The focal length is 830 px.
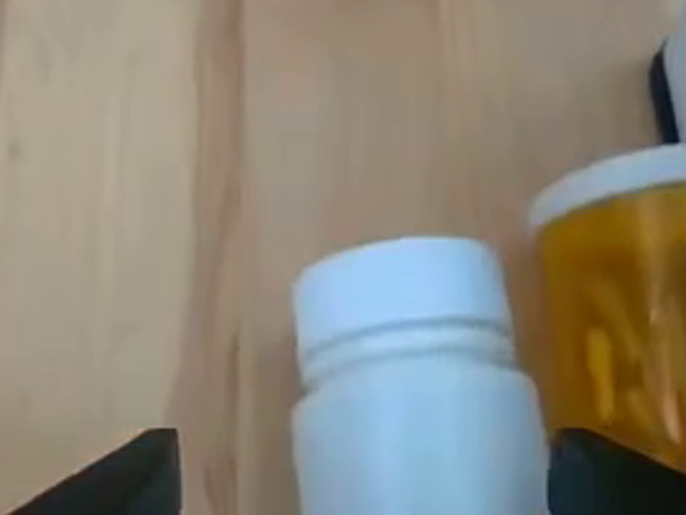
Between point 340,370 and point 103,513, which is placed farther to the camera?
point 340,370

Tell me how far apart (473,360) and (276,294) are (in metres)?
0.046

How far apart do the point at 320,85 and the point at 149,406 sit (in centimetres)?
7.9

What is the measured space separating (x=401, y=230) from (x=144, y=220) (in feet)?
0.174

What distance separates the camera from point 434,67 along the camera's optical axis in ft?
0.634

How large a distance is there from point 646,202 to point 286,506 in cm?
8.1

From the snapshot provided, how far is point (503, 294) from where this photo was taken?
0.436ft

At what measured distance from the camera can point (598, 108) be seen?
206 millimetres

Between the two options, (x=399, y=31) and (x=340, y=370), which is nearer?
(x=340, y=370)

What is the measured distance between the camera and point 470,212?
18.1 cm

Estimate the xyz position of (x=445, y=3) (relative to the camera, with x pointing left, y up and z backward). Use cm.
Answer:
(-2.3, 5.9, -20.1)

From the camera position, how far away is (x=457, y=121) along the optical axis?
19.0 cm

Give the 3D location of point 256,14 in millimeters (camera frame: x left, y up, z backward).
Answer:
(19, 52, -182)

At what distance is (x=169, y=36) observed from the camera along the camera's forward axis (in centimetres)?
17.2

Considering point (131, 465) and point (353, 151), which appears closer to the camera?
point (131, 465)

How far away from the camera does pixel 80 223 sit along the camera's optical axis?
0.150 metres

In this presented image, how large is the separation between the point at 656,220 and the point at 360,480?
6.9cm

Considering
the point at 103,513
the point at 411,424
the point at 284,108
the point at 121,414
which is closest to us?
the point at 103,513

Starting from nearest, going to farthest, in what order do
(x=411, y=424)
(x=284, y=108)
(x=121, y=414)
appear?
(x=411, y=424) < (x=121, y=414) < (x=284, y=108)

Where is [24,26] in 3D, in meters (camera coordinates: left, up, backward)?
(0.063, 0.045, -0.161)

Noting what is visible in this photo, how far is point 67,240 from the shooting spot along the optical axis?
5.81 inches

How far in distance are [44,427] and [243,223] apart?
0.177 ft

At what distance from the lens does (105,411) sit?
139 millimetres
